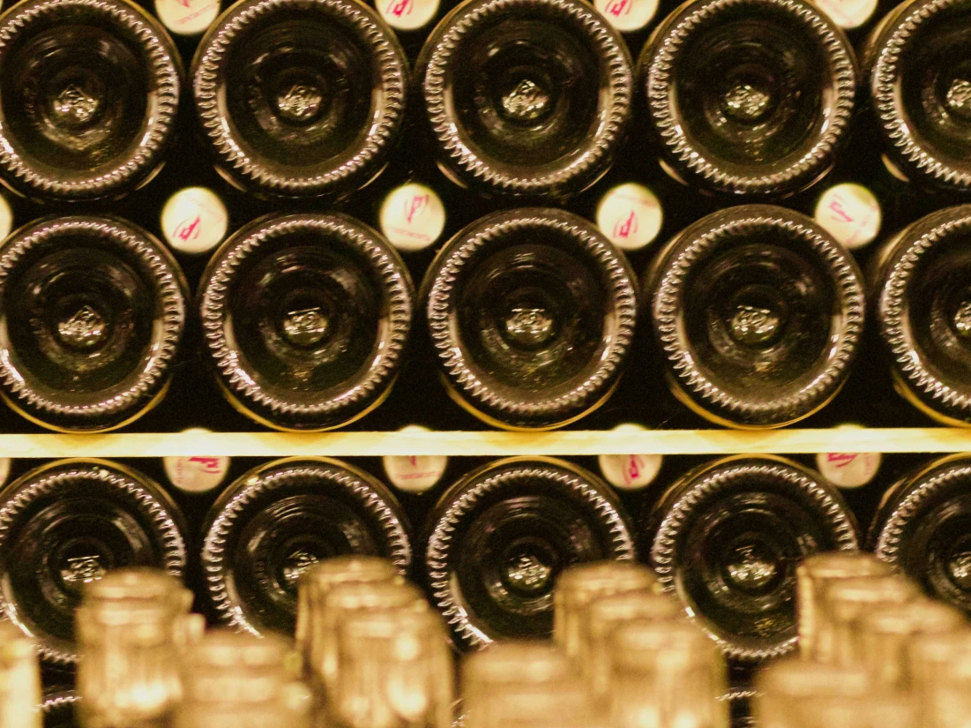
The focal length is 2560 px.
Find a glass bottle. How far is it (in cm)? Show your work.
Location: (755, 315)
Edges: (713, 213), (798, 419)
Size in the image = √((798 − 713)² + (419 − 213)²) = 223 px
Physical size ≈ 8.8 cm
Distance from the camera = focal length × physical size / size in the image = 2560 × 8.8 / 223 = 101.0 cm
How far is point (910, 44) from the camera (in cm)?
100.3
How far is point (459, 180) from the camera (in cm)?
100.4
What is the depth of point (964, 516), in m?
1.031
